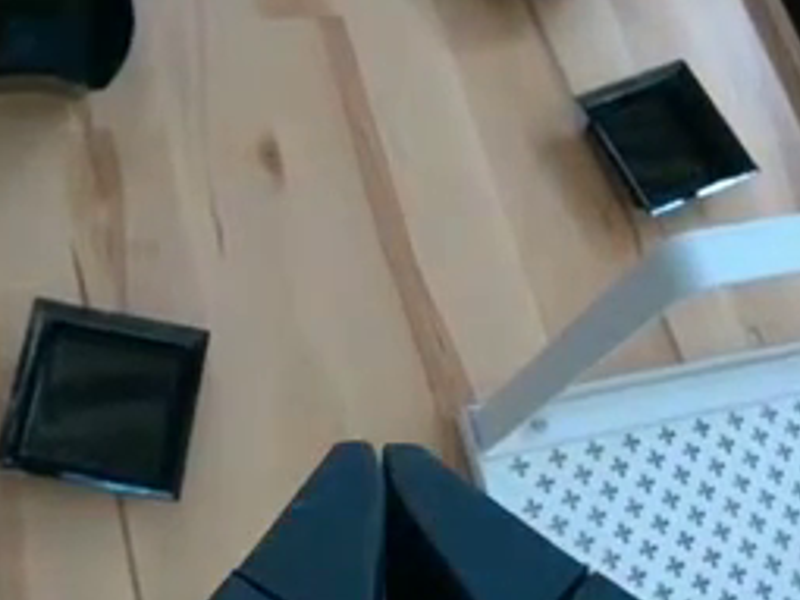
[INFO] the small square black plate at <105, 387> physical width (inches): 2.4
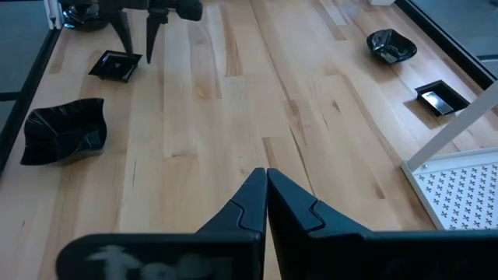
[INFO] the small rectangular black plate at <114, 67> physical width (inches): 2.5
